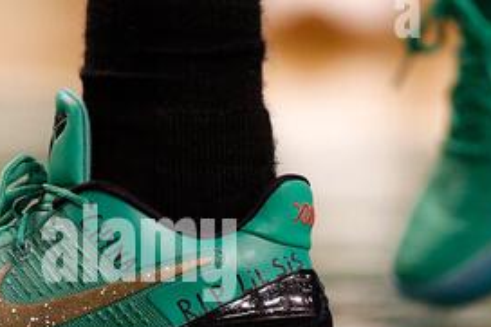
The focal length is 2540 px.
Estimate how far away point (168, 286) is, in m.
1.388
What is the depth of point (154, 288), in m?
1.389
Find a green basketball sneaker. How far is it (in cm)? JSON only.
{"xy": [78, 304], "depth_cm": 139.7}
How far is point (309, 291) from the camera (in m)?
1.407
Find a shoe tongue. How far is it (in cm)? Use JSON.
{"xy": [69, 141], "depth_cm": 139.9}
